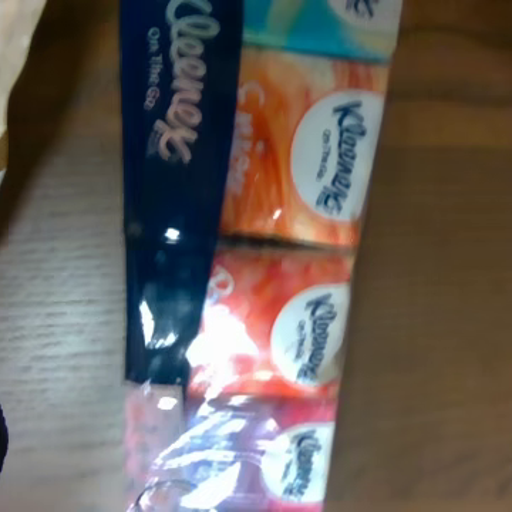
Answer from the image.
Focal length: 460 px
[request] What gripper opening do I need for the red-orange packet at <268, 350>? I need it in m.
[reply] 0.04
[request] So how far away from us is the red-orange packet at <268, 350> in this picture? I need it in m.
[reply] 0.14
